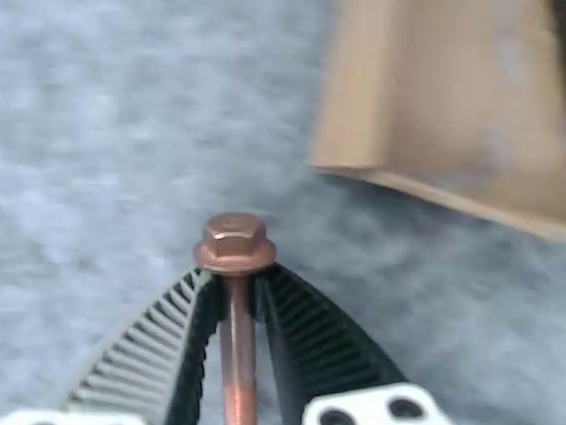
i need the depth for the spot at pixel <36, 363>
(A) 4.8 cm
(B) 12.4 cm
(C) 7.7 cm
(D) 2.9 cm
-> (B) 12.4 cm
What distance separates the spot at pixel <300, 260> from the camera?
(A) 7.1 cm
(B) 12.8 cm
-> (B) 12.8 cm
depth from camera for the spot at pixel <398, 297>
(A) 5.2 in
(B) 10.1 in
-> (A) 5.2 in
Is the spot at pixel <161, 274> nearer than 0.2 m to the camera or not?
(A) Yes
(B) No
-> (A) Yes
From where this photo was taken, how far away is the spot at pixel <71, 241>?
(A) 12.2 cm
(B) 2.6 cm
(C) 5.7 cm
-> (A) 12.2 cm
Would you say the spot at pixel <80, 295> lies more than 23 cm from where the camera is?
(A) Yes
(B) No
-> (B) No
